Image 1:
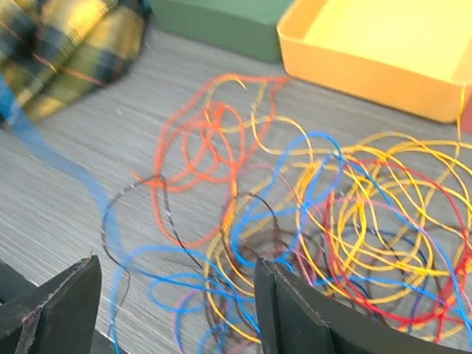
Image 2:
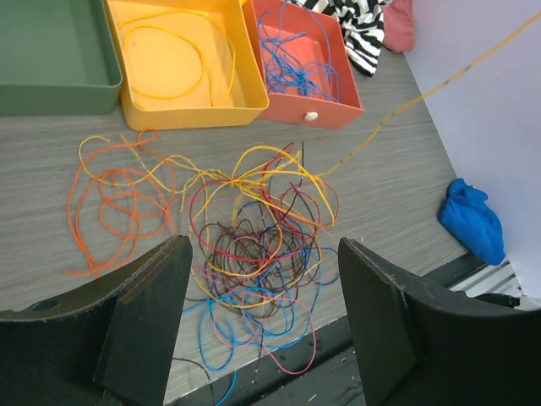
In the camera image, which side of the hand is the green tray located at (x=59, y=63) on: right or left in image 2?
left
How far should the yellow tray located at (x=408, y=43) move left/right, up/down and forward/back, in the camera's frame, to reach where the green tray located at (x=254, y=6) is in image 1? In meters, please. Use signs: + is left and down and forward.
+0.141, -0.080, +0.082
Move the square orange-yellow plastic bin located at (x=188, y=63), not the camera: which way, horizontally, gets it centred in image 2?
right
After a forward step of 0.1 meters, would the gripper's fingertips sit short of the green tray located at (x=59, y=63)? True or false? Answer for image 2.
true
